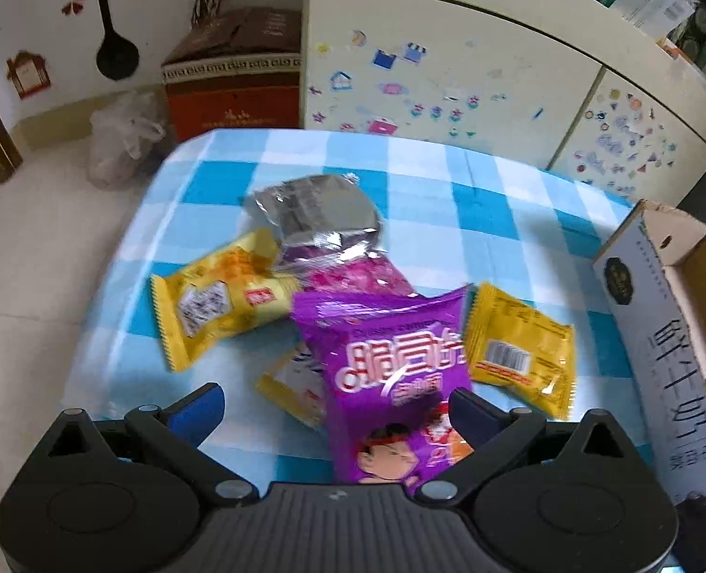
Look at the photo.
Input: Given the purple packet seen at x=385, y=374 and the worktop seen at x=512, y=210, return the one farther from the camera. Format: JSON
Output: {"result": "worktop"}
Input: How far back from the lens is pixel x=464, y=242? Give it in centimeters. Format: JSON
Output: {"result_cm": 25.1}
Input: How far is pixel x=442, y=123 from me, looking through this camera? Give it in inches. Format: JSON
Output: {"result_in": 11.8}
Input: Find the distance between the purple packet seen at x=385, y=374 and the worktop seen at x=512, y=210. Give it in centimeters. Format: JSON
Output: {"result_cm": 22.1}
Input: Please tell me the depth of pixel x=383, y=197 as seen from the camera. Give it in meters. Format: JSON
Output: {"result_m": 0.267}
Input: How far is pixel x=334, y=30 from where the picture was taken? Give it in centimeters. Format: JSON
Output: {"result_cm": 22.3}
